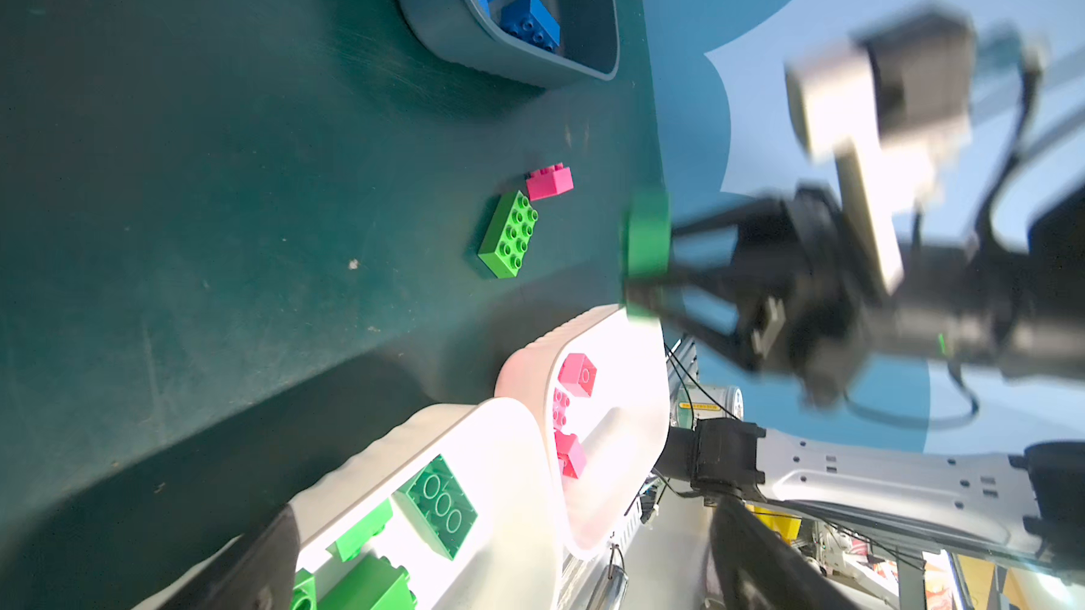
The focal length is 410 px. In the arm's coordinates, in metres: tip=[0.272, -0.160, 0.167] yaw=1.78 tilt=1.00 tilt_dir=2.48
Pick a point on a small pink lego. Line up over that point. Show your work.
Small pink lego: pixel (551, 180)
Where the gripper would land: (246, 411)
Offset right in the image ≈ 0.228 m
Offset up in the image ≈ 0.154 m
Image right, in the arm's axes = (cos(yaw), sin(yaw)) = (cos(1.78), sin(1.78)) = (-0.208, 0.978)
Image up, in the arm's axes = (-sin(yaw), cos(yaw)) = (-0.978, -0.208)
Move = offset right × image right + offset up × image up = 0.228 × (-0.208, 0.978) + 0.154 × (-0.978, -0.208) = (-0.198, 0.191) m
Goal = tip + move = (0.272, -0.160) + (-0.198, 0.191) = (0.074, 0.031) m
Distance to move = √((-0.198)² + 0.191²) = 0.275 m
Already lined up (within 0.02 m)? 0.275 ≥ 0.02, so no
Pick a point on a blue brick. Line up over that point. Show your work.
Blue brick: pixel (526, 21)
Where the gripper would land: (246, 411)
Offset right in the image ≈ 0.183 m
Offset up in the image ≈ 0.272 m
Image right, in the arm's axes = (cos(yaw), sin(yaw)) = (cos(1.78), sin(1.78)) = (-0.208, 0.978)
Image up, in the arm's axes = (-sin(yaw), cos(yaw)) = (-0.978, -0.208)
Move = offset right × image right + offset up × image up = 0.183 × (-0.208, 0.978) + 0.272 × (-0.978, -0.208) = (-0.304, 0.122) m
Goal = tip + move = (0.272, -0.160) + (-0.304, 0.122) = (-0.032, -0.038) m
Distance to move = √((-0.304)² + 0.122²) = 0.328 m
Already lined up (within 0.02 m)? 0.328 ≥ 0.02, so no
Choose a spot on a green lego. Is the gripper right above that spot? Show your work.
Green lego: pixel (514, 219)
Where the gripper would land: (246, 411)
Offset right in the image ≈ 0.181 m
Offset up in the image ≈ 0.114 m
Image right, in the arm's axes = (cos(yaw), sin(yaw)) = (cos(1.78), sin(1.78)) = (-0.208, 0.978)
Image up, in the arm's axes = (-sin(yaw), cos(yaw)) = (-0.978, -0.208)
Move = offset right × image right + offset up × image up = 0.181 × (-0.208, 0.978) + 0.114 × (-0.978, -0.208) = (-0.149, 0.153) m
Goal = tip + move = (0.272, -0.160) + (-0.149, 0.153) = (0.123, -0.007) m
Distance to move = √((-0.149)² + 0.153²) = 0.214 m
Lined up (within 0.02 m)? 0.214 ≥ 0.02, so no
